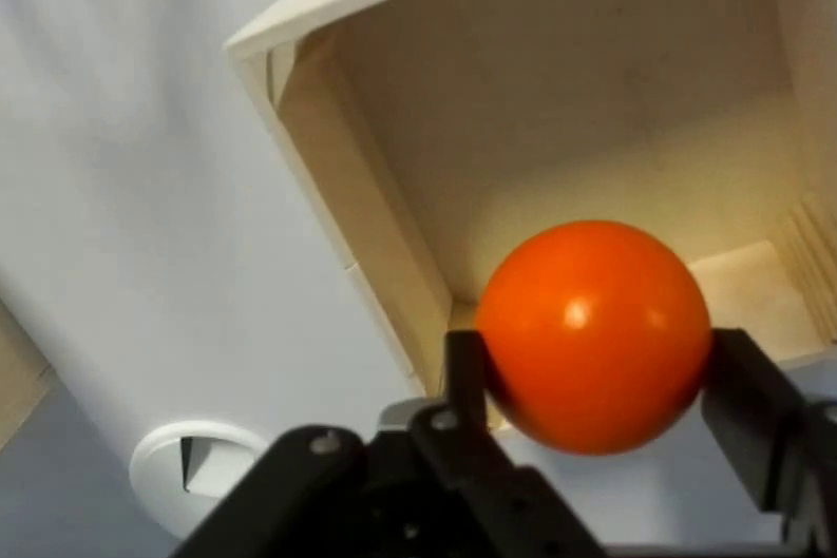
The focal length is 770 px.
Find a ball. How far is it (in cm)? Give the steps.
Pixel: (591, 334)
Opposite edges: (569, 222), (622, 452)
Size in the image = √((622 - 569)² + (452 - 222)²) = 236 px
True size ≈ 4.9 cm
Distance from the camera = focal length · true size / size in the image = 770 · 4.9 / 236 = 16.0 cm
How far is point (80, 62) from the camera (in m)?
0.243
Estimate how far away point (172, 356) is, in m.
0.304
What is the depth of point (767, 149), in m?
0.237
